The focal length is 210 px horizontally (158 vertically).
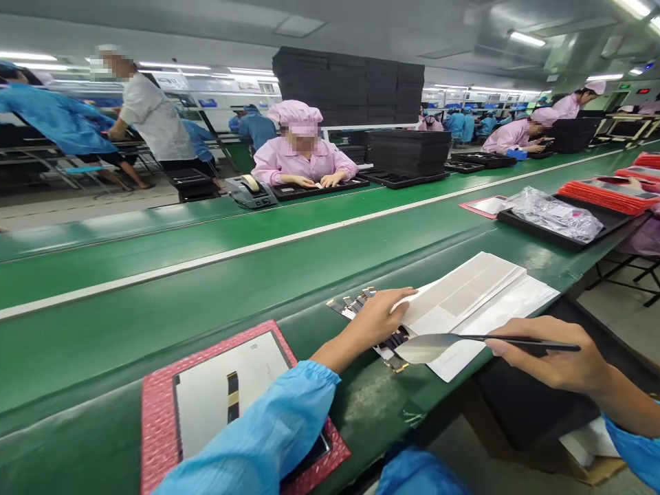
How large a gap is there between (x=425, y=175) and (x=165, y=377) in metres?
1.28

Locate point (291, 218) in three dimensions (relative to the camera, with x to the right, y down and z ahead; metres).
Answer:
(-0.167, -0.185, 1.126)

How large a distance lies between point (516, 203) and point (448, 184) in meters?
0.61

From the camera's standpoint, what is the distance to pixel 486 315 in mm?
369

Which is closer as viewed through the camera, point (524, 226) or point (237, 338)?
point (237, 338)

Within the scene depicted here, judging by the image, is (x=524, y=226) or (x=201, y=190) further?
(x=201, y=190)

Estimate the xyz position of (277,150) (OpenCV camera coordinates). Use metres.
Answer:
(-0.238, -0.638, 1.160)

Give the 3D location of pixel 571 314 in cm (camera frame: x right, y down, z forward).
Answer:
(67.3, 25.7, 45.1)

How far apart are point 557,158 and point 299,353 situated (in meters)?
2.39

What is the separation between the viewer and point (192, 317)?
531 millimetres

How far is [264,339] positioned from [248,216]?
80.1cm

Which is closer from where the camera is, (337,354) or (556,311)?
(337,354)

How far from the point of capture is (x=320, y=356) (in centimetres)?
30.5

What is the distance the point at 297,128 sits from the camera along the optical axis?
40.54 inches

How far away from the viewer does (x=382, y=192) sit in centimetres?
107.4

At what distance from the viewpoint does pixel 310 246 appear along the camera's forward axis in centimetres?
67.1

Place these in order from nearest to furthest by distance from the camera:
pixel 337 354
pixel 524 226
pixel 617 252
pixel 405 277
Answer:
pixel 337 354 → pixel 405 277 → pixel 524 226 → pixel 617 252

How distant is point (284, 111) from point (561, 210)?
1204mm

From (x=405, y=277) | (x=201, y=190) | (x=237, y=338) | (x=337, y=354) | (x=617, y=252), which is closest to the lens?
(x=337, y=354)

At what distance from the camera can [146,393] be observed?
40.8 centimetres

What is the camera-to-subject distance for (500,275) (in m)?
0.43

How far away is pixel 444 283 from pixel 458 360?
19.5 cm

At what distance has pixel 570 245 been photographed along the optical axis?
47.3 centimetres
